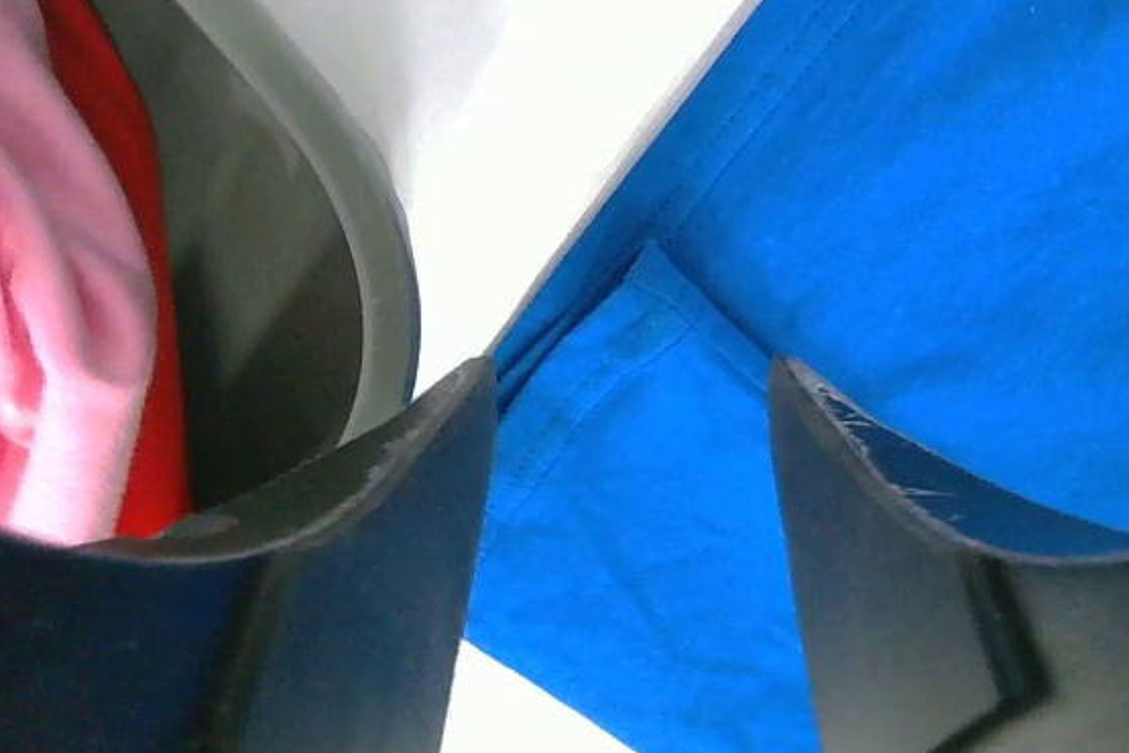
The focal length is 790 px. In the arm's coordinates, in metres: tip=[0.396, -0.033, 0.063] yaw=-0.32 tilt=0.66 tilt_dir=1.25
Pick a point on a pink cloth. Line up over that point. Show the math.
Pink cloth: pixel (66, 267)
Going straight down, the gripper lands at: (634, 319)
Error right in the picture: about -0.104 m
Error up in the picture: about 0.022 m
Picture right, in the arm's axes = (cos(yaw), sin(yaw)) = (cos(-0.32), sin(-0.32)) = (0.949, -0.315)
Picture up, in the arm's axes = (-sin(yaw), cos(yaw)) = (0.315, 0.949)
Move = error right * picture right + error up * picture up = -0.104 * (0.949, -0.315) + 0.022 * (0.315, 0.949) = (-0.092, 0.054) m
Goal = tip + move = (0.396, -0.033) + (-0.092, 0.054) = (0.304, 0.021) m
Distance to move = sqrt((-0.092)^2 + 0.054^2) = 0.107 m
Lined up before moving (within 0.02 m)? 0.107 >= 0.02, so no
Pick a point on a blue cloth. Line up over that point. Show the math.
Blue cloth: pixel (973, 176)
Going straight down, the gripper lands at: (634, 319)
Error right in the picture: about 0.081 m
Error up in the picture: about 0.033 m
Picture right, in the arm's axes = (cos(yaw), sin(yaw)) = (cos(-0.32), sin(-0.32)) = (0.949, -0.315)
Picture up, in the arm's axes = (-sin(yaw), cos(yaw)) = (0.315, 0.949)
Move = error right * picture right + error up * picture up = 0.081 * (0.949, -0.315) + 0.033 * (0.315, 0.949) = (0.087, 0.006) m
Goal = tip + move = (0.396, -0.033) + (0.087, 0.006) = (0.483, -0.027) m
Distance to move = sqrt(0.087^2 + 0.006^2) = 0.087 m
Lined up before moving (within 0.02 m)? 0.087 >= 0.02, so no
